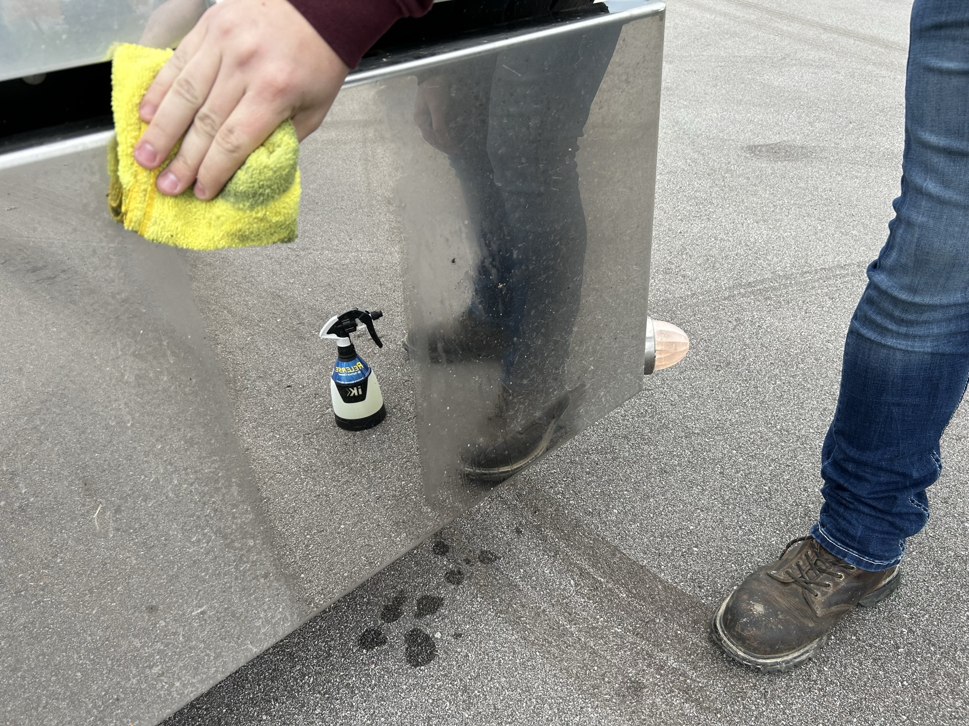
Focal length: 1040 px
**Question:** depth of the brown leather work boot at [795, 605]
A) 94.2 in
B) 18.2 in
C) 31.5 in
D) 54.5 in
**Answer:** D) 54.5 in

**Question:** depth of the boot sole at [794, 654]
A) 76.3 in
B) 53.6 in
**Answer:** B) 53.6 in

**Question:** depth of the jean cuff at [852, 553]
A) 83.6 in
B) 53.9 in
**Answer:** B) 53.9 in

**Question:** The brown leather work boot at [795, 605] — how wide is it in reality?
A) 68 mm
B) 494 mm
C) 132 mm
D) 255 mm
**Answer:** C) 132 mm

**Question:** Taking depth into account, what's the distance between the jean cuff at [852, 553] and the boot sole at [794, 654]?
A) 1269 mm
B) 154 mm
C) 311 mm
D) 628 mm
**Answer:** B) 154 mm

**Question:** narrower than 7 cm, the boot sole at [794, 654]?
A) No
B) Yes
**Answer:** A) No

